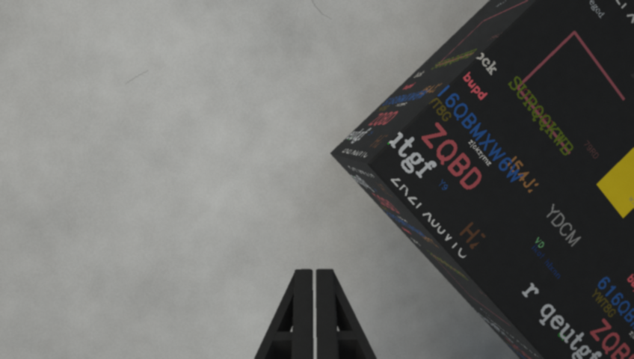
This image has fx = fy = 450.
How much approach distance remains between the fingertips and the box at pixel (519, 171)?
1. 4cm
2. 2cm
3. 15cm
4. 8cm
1.

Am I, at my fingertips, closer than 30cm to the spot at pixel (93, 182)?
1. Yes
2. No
1.

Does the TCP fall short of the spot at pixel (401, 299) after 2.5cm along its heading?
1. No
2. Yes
2.

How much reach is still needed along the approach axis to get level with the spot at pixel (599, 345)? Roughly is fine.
1cm.

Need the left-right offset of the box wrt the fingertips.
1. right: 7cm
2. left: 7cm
1.

